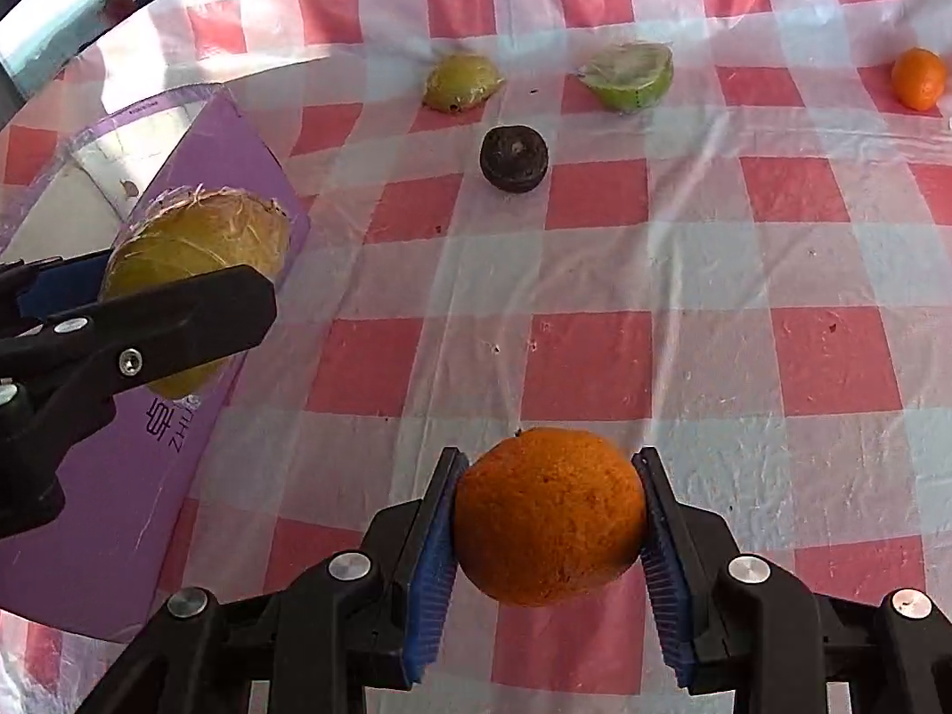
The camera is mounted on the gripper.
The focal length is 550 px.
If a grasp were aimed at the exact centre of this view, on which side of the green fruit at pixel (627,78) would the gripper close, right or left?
left
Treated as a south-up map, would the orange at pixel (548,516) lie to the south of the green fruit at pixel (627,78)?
no
